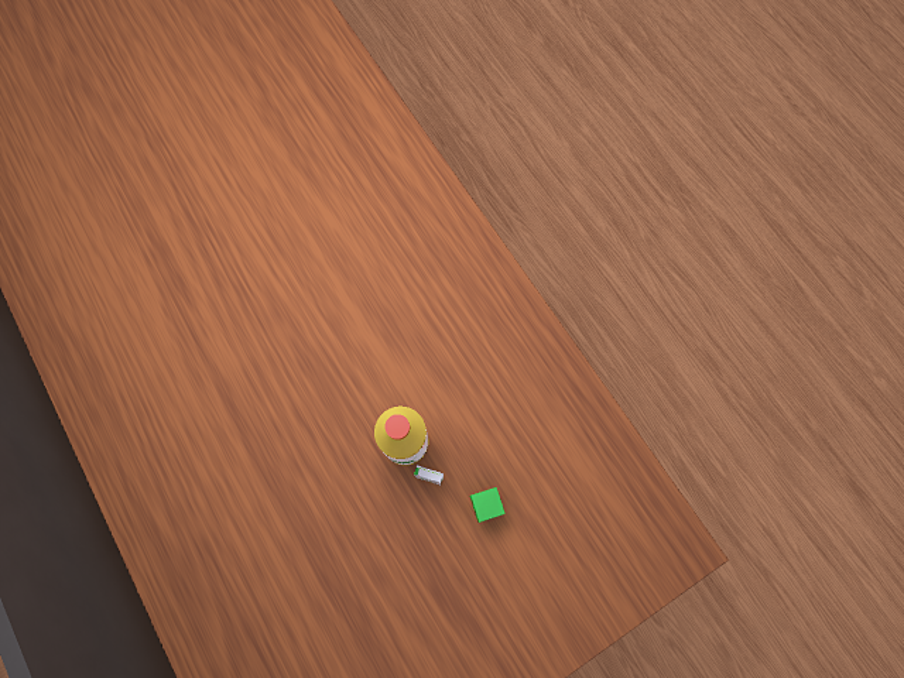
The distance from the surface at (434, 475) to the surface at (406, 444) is 8.3 cm.
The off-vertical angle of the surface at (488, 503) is 90°.
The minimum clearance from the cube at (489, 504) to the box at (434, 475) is 4.4 cm.
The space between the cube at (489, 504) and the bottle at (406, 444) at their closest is 8.7 cm.
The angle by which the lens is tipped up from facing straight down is 16°.
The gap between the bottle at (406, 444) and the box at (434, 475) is 1.0 cm.
